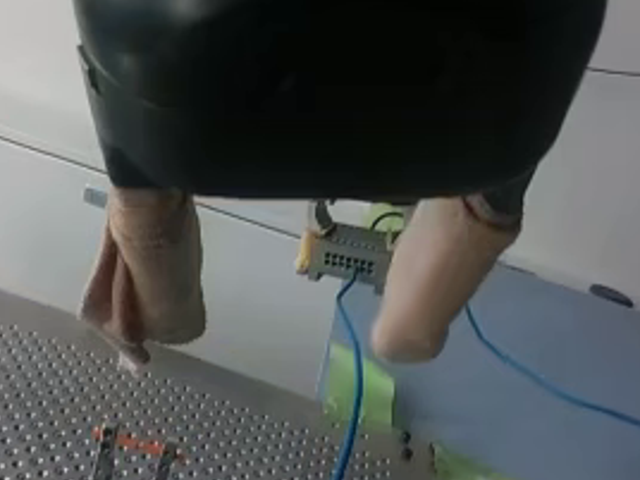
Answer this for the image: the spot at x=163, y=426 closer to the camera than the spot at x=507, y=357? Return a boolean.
true
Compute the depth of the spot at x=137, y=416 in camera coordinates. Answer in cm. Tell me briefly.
About 62.2 centimeters.
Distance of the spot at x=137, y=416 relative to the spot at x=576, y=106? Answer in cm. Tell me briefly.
Roughly 96.4 centimeters.
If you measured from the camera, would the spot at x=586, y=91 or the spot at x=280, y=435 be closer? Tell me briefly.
The spot at x=280, y=435 is closest.
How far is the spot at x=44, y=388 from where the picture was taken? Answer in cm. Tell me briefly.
I'd estimate 60.9 centimeters.
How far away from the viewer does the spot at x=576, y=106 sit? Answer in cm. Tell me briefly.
Depth: 128.2 centimeters.
